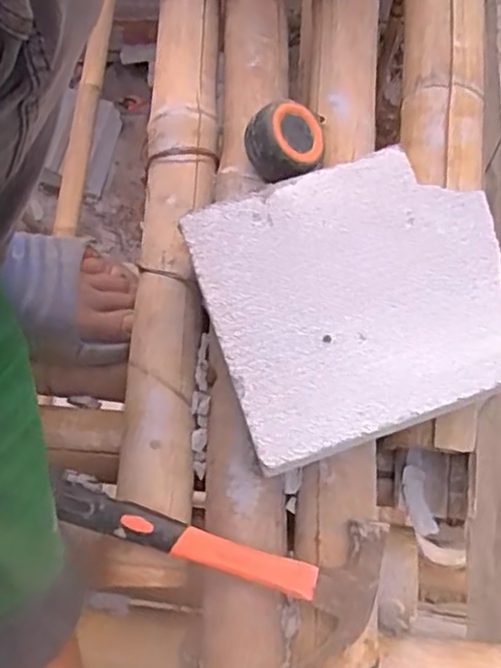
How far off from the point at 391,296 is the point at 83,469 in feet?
1.025

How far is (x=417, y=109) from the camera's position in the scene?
0.634 metres

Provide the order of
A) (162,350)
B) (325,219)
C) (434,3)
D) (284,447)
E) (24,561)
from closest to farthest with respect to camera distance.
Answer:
1. (24,561)
2. (284,447)
3. (325,219)
4. (162,350)
5. (434,3)

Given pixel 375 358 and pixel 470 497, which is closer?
pixel 375 358

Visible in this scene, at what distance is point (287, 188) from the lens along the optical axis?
1.696 feet

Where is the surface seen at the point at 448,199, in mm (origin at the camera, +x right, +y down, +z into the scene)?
(149, -101, 506)

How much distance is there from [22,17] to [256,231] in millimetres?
266

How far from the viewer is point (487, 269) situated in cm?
49.4

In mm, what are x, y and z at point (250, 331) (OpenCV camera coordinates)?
(1, -2, 488)

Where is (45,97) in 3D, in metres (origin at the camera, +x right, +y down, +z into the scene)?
(-0.100, -0.116, 0.328)

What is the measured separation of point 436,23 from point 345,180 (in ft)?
0.820

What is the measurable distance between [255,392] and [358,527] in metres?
0.127

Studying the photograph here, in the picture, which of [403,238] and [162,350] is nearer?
[403,238]

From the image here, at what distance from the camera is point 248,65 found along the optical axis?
635 mm

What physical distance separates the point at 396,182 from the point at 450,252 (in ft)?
0.224

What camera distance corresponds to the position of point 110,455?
61.8 centimetres

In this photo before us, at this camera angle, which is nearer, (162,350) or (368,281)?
(368,281)

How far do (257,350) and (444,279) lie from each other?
5.74 inches

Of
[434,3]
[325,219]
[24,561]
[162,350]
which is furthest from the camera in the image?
[434,3]

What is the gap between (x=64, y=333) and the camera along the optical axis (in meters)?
0.615

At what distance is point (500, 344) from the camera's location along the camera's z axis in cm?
47.8

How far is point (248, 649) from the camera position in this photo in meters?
0.502

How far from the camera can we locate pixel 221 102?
25.61 inches
